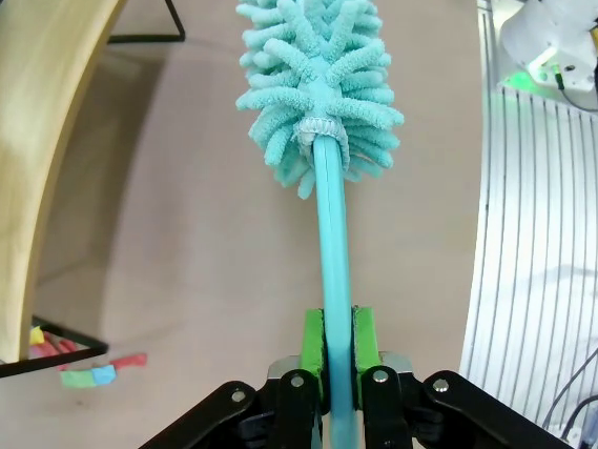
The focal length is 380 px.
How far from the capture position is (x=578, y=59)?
52.0 centimetres

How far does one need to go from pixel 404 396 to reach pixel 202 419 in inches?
2.23

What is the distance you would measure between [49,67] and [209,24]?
0.249 m

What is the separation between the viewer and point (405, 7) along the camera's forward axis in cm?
46.2

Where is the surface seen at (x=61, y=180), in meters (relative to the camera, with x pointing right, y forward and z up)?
(-0.310, 0.430, 0.057)

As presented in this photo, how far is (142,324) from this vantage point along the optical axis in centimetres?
39.5

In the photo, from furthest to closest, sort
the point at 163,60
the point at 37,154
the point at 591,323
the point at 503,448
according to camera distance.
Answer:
the point at 591,323, the point at 163,60, the point at 37,154, the point at 503,448

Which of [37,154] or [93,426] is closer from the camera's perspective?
[37,154]

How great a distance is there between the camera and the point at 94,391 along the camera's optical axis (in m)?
0.380

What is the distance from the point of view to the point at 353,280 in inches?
15.72

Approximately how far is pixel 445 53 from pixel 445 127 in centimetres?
11.4

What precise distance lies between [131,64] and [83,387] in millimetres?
419

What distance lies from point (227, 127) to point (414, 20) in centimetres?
29.5

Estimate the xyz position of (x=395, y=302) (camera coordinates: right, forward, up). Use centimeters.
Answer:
(10.3, 39.4, -8.3)

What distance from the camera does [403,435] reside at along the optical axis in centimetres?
7.9

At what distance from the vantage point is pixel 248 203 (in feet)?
1.365

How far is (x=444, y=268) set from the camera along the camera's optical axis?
0.399 m

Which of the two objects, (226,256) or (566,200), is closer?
(226,256)

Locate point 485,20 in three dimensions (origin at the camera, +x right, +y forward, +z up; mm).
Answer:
(367, 620, 407)

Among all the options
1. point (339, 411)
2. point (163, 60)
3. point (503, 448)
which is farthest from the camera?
point (163, 60)

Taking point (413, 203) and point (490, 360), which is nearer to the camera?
point (413, 203)

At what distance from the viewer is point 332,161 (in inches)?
5.29

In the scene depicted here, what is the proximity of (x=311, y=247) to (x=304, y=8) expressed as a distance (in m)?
0.287
